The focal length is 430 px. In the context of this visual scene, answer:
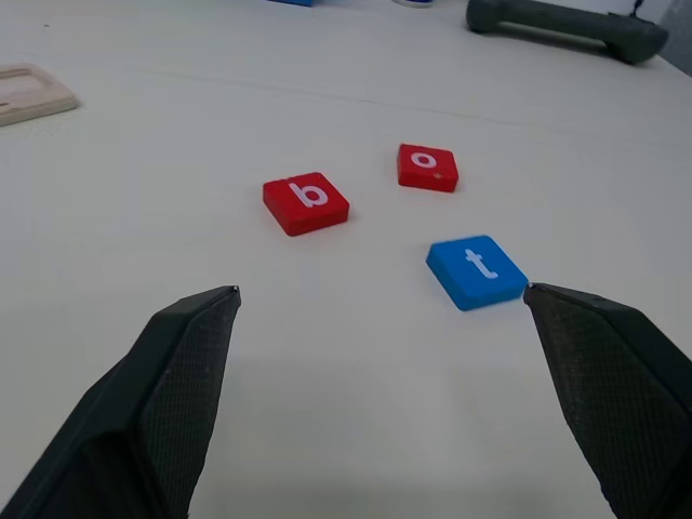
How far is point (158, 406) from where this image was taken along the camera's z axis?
0.061 metres

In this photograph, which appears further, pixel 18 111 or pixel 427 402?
pixel 18 111

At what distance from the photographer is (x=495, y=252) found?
179 millimetres

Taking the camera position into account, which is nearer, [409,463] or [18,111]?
[409,463]

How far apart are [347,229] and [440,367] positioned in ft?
0.252

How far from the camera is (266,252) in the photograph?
17.7 cm

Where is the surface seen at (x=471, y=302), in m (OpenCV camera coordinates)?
(0.049, 0.015, 0.161)

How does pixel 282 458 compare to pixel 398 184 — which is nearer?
pixel 282 458

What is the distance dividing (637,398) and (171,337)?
0.074 m

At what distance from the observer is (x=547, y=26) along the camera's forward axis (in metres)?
0.468

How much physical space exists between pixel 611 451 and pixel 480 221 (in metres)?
0.154

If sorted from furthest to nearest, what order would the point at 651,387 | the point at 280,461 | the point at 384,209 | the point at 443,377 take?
the point at 384,209
the point at 443,377
the point at 280,461
the point at 651,387

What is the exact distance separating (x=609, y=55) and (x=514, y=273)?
0.485 meters

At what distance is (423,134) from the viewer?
0.899ft

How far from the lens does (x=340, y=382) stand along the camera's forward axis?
0.129 metres

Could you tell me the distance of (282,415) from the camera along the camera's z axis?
110 millimetres

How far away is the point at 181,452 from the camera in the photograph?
0.068 m

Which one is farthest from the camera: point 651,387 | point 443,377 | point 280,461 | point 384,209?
point 384,209

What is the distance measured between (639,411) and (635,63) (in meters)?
0.582

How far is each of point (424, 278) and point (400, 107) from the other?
170 millimetres

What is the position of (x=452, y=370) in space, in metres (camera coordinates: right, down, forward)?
(0.037, 0.036, 0.142)

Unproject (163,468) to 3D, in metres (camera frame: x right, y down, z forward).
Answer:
(-0.026, 0.031, 0.063)

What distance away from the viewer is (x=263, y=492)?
3.66 inches
